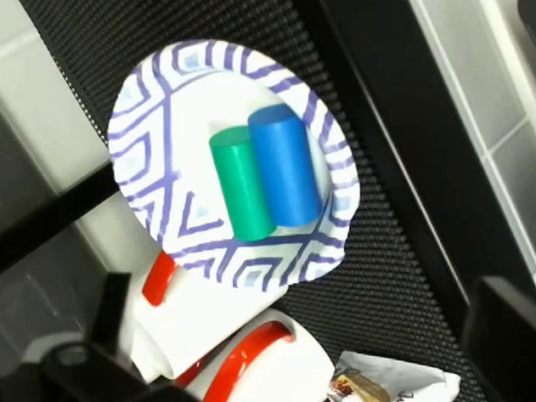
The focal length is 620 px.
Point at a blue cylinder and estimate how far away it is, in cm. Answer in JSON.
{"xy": [284, 168], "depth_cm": 31.4}
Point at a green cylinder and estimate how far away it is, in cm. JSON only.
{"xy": [241, 184], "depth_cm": 33.2}
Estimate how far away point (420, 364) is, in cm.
38.3
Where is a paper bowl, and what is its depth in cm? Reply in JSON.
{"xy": [184, 121], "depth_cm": 35.3}
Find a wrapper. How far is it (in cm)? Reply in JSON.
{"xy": [403, 392], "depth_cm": 38.5}
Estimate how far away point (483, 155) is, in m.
0.813
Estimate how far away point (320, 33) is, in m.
0.282
